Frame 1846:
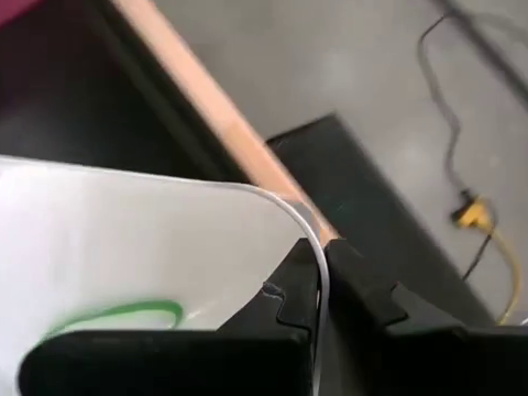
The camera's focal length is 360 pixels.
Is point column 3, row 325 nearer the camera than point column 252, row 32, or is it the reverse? Point column 3, row 325
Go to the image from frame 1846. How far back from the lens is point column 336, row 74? Approx. 1192 mm
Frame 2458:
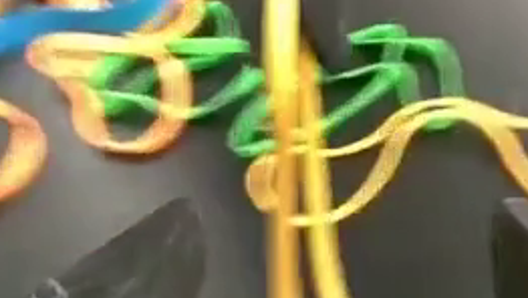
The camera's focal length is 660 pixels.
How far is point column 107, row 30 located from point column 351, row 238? Approx. 138 mm
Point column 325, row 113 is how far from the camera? Approx. 257 mm
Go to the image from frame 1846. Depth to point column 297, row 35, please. Approx. 1218 mm
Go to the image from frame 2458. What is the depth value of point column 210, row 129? Approx. 259 mm
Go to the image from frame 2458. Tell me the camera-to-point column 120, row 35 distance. Approx. 282 mm
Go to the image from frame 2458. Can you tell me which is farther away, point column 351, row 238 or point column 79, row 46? Point column 79, row 46
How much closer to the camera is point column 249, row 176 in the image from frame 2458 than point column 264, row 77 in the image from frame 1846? 934 mm
